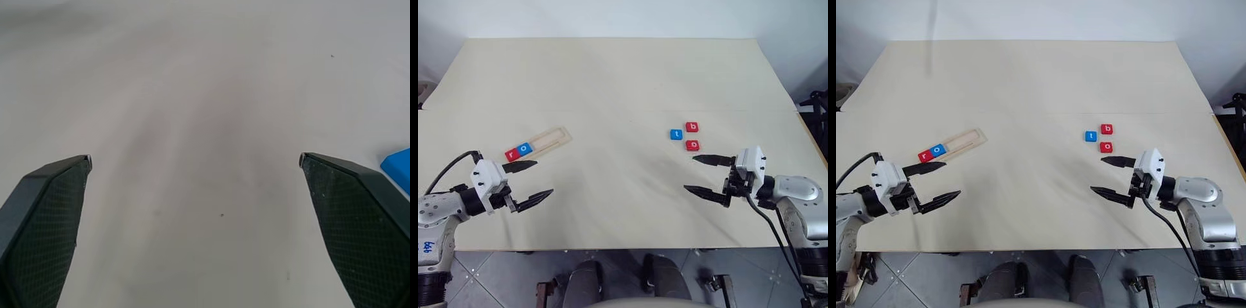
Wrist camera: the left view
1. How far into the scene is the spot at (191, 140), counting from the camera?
19.5 centimeters
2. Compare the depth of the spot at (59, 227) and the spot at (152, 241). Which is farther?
the spot at (152, 241)
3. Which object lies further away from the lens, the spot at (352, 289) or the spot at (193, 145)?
the spot at (193, 145)
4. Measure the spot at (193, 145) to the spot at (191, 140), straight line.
0.4 centimeters
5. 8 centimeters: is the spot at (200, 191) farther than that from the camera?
yep
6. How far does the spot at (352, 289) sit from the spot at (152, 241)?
9.7 centimeters
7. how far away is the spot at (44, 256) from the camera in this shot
6.6 centimeters
